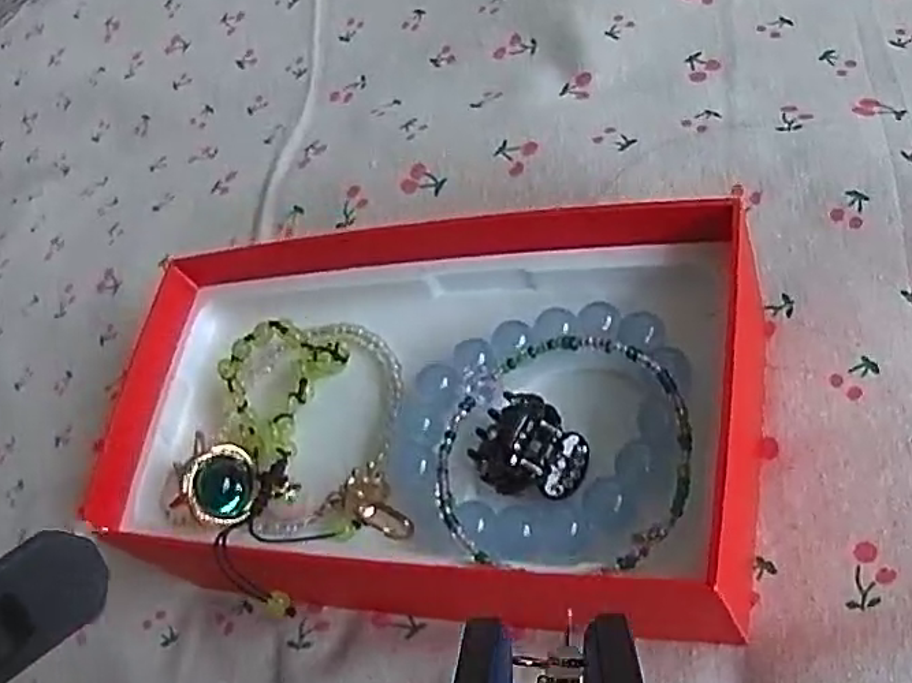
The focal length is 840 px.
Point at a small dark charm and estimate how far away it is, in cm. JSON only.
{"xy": [527, 448], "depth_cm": 18.9}
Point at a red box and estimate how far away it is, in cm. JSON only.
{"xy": [708, 609], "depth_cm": 16.7}
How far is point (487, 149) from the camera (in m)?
0.278
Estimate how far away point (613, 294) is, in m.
0.204
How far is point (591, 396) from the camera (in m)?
0.198
